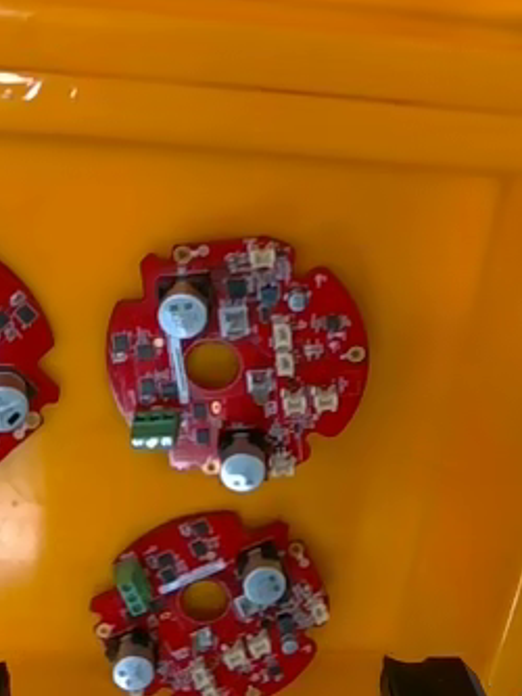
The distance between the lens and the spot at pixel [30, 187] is 26cm.
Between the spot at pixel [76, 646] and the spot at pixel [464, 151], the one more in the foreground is the spot at pixel [464, 151].
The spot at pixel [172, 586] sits 33cm from the camera.
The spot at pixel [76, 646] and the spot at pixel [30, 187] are 20cm apart.
